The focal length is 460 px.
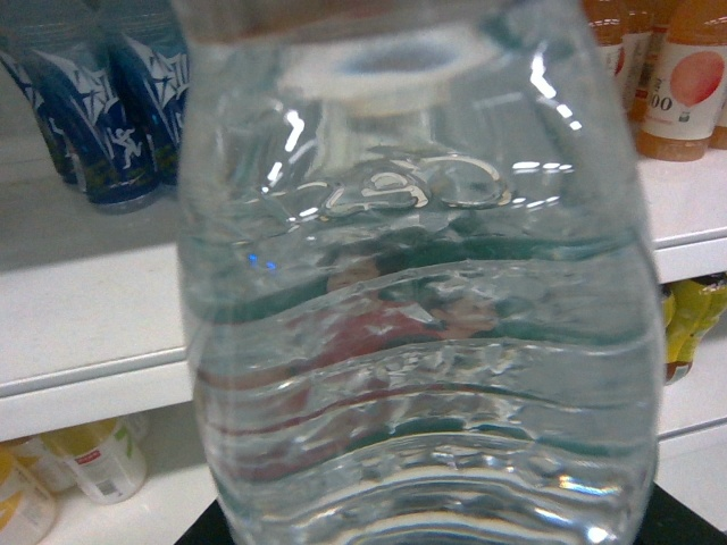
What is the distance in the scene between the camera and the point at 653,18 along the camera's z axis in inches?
17.77

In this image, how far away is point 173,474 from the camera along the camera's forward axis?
54.7 centimetres

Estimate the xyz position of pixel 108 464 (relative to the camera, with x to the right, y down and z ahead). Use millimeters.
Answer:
(-282, 194, 481)

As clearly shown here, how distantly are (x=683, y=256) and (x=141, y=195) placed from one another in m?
0.479

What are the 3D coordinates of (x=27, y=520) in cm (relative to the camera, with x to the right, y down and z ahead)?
(-35.9, 24.7, 47.1)

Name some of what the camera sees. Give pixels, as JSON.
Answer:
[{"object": "water", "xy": [420, 294]}]

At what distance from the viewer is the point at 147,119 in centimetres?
41.4

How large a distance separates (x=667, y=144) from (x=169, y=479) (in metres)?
0.659

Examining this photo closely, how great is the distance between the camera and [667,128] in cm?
43.8

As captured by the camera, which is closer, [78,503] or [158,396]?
[158,396]

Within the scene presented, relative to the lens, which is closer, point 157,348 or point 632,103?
point 157,348

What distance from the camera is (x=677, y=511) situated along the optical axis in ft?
0.209

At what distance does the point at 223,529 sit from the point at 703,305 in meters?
0.601

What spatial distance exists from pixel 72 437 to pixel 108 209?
0.230 metres

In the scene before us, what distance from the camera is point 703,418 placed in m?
0.574

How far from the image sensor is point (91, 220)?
44.3 cm

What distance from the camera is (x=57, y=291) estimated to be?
13.76 inches
